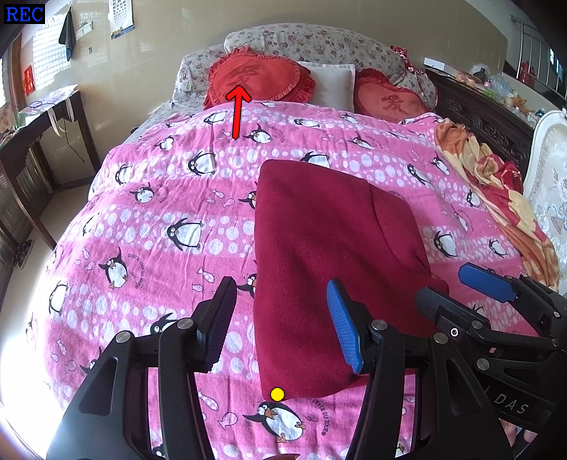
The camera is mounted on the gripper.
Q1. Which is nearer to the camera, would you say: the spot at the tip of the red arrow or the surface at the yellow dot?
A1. The surface at the yellow dot.

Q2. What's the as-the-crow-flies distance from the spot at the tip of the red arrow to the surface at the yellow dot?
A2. 84.2 centimetres.

